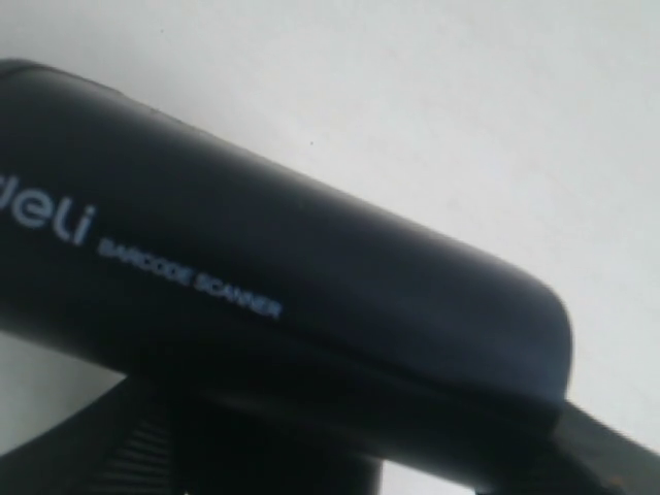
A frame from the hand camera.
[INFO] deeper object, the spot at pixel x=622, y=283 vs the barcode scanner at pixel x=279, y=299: spot at pixel x=622, y=283
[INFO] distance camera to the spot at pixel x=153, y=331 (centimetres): 7.2
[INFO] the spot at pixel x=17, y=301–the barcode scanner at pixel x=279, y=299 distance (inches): 1.4
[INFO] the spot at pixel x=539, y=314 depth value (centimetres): 8.6
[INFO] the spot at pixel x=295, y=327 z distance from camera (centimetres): 7.3
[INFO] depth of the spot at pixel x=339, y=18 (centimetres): 19.9
